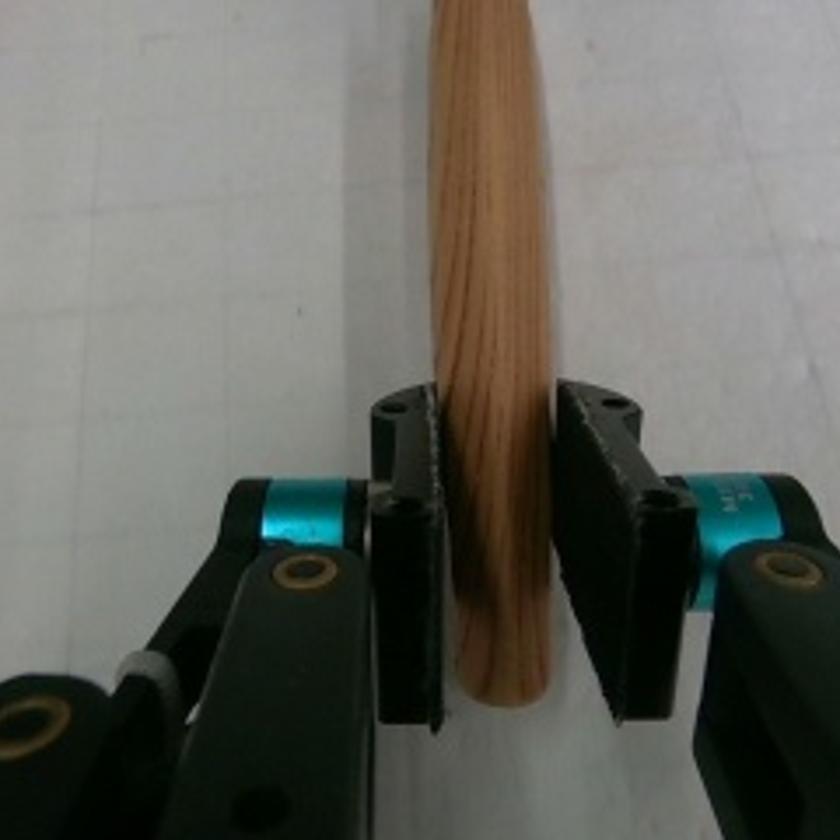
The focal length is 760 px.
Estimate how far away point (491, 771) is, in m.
0.10
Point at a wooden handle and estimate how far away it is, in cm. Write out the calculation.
Location: (488, 271)
Endpoints: (438, 354), (546, 350)
Span in the image = √((546 − 438)² + (354 − 350)²) = 108 px
True span ≈ 1.4 cm
Depth = focal length × true span ÷ span in the image = 760 × 1.4 ÷ 108 = 9.9 cm
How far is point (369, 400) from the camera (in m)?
0.12
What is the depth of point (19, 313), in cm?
12.9
